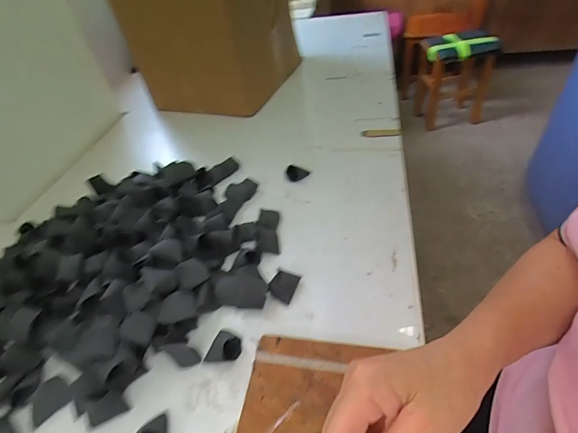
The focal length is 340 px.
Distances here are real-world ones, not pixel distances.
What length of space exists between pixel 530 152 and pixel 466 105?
0.547m

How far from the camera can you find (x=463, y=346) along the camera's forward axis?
0.213 meters

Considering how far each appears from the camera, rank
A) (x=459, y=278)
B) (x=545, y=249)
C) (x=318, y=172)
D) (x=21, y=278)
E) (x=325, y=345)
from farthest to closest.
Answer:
(x=459, y=278) > (x=318, y=172) > (x=21, y=278) > (x=325, y=345) > (x=545, y=249)

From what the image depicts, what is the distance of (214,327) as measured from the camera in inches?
16.42

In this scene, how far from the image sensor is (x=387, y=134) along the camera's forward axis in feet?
2.230

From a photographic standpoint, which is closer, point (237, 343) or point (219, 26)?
point (237, 343)

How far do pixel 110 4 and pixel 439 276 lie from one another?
1.404 metres

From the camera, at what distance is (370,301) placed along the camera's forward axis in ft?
1.393

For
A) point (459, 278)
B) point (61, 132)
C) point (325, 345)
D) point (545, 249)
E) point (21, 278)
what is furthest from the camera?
point (459, 278)

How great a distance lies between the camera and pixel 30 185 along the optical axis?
2.201 feet

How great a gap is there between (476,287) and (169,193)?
1123 mm

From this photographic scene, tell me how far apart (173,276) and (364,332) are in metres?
0.241

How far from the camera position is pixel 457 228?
1.457m

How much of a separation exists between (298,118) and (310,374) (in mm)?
664

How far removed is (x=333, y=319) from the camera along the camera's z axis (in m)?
0.413

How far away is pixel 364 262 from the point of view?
0.466m

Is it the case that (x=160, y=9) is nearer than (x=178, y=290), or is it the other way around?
(x=178, y=290)

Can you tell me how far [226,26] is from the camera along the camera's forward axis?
0.783 m

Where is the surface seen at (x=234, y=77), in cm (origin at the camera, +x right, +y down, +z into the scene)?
(-17.4, -44.9, 109.7)

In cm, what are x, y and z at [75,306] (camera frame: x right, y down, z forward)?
(-27.7, 11.7, 44.8)

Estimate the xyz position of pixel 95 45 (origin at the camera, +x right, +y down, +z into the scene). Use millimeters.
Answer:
(-566, -503, 1010)

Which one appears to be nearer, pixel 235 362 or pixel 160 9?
pixel 235 362

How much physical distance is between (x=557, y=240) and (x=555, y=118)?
50.92 inches
